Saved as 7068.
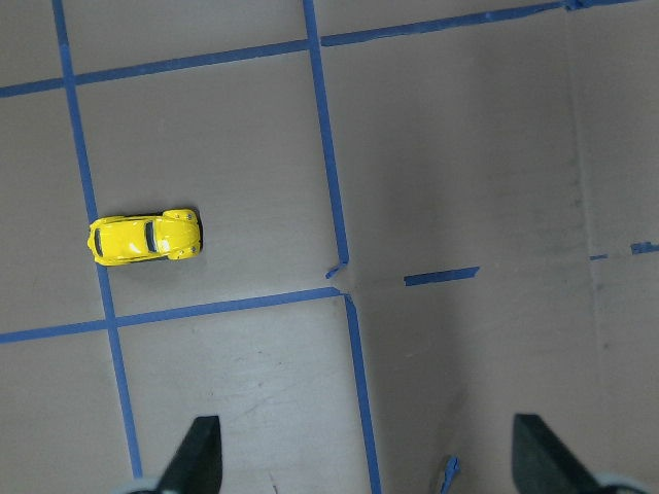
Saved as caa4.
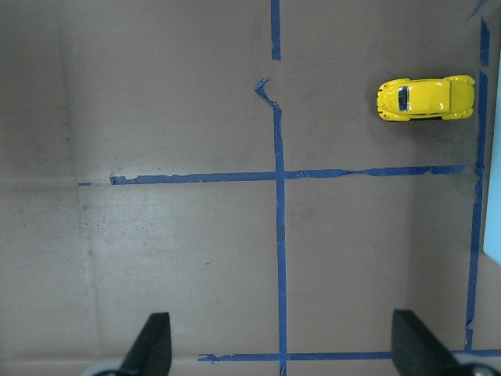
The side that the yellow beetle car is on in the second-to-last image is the left.
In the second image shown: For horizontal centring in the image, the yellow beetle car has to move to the left.
